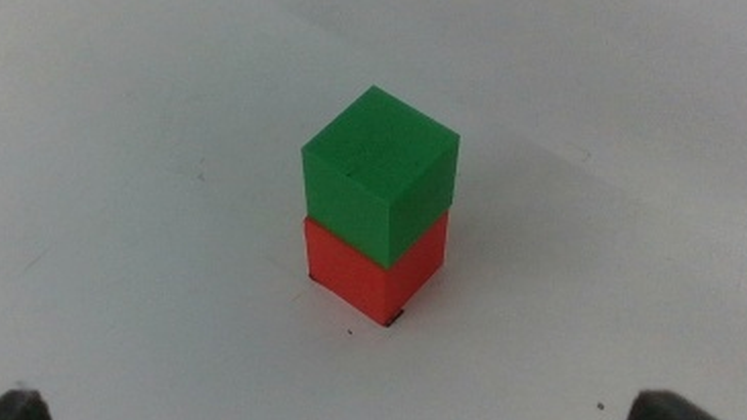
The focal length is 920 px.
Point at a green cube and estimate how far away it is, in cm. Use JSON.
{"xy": [379, 166], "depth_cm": 39.2}
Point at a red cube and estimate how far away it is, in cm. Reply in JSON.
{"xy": [373, 271], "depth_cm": 43.1}
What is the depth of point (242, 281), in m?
0.488
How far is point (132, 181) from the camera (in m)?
0.533
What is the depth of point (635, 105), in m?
0.538
